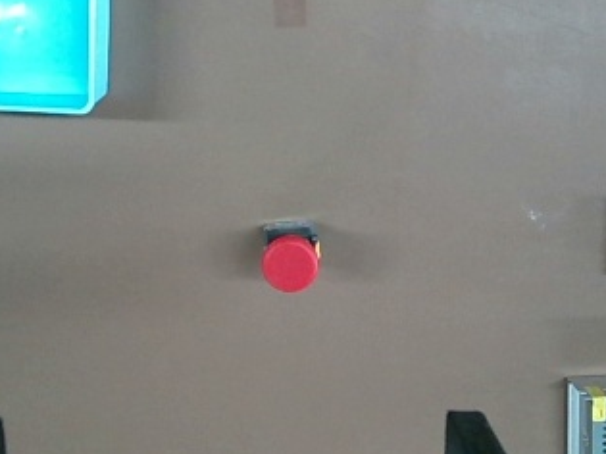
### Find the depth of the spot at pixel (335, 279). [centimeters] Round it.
59 centimeters

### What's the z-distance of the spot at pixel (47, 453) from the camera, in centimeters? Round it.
62 centimeters

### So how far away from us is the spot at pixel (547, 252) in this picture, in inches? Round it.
23 inches

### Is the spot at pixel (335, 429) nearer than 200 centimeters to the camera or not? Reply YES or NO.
YES

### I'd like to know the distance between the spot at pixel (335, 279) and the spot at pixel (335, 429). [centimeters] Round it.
12 centimeters

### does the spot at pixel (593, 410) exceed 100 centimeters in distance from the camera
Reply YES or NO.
NO

